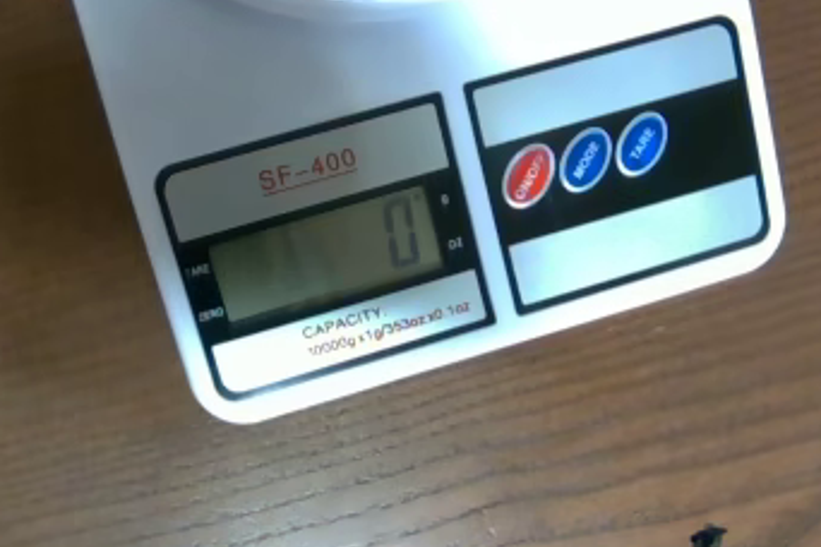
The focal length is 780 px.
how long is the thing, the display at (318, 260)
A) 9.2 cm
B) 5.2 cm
B
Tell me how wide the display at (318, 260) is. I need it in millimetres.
19 mm.
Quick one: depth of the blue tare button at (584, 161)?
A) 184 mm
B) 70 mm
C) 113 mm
A
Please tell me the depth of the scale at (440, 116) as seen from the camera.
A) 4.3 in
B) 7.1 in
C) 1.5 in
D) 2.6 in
B
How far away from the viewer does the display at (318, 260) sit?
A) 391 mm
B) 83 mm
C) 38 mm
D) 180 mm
D
